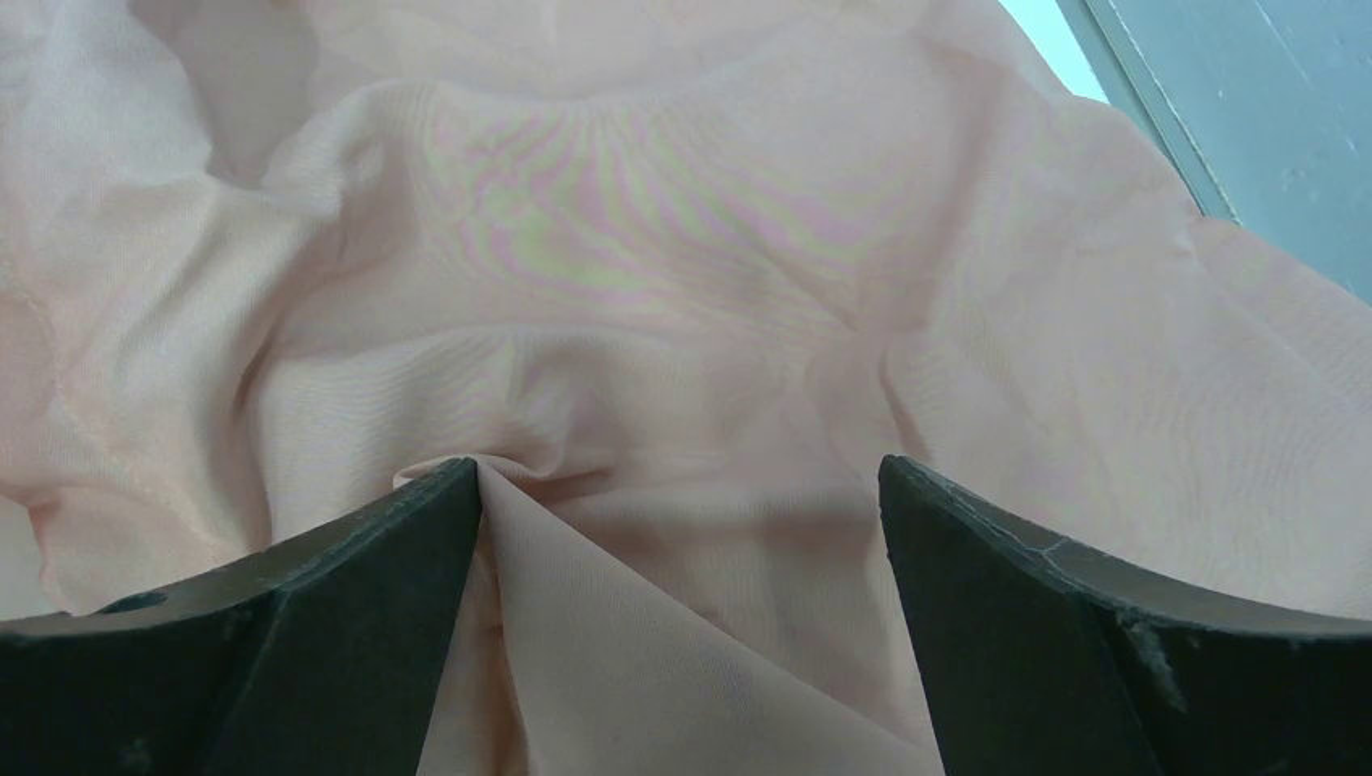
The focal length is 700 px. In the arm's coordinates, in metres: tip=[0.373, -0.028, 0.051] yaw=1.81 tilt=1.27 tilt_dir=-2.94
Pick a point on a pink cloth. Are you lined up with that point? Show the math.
Pink cloth: at (647, 291)
Where the gripper would land if it went straight down: (670, 482)
Offset right in the picture ≈ -0.005 m
Offset up in the picture ≈ 0.054 m
Picture right, in the arm's axes = (cos(yaw), sin(yaw)) = (cos(1.81), sin(1.81)) = (-0.237, 0.972)
Picture up, in the arm's axes = (-sin(yaw), cos(yaw)) = (-0.972, -0.237)
Move = offset right × picture right + offset up × picture up = -0.005 × (-0.237, 0.972) + 0.054 × (-0.972, -0.237) = (-0.051, -0.018) m
New position = tip + move = (0.373, -0.028) + (-0.051, -0.018) = (0.322, -0.046) m
Length of the move = √((-0.051)² + (-0.018)²) = 0.054 m
Lined up (within 0.02 m)? 0.054 ≥ 0.02, so no
